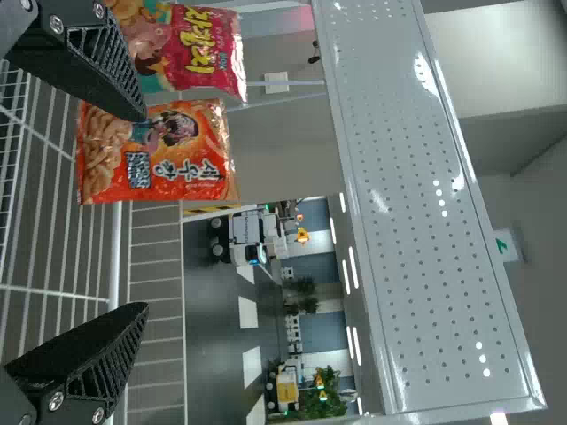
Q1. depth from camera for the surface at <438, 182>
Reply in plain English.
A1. The camera sees the surface at <438, 182> at a depth of 50.8 centimetres.

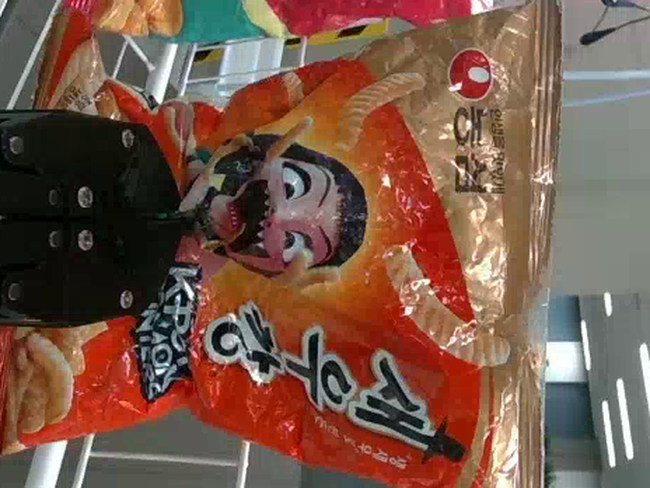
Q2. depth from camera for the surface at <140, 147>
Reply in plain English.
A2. The camera sees the surface at <140, 147> at a depth of 15.8 centimetres.

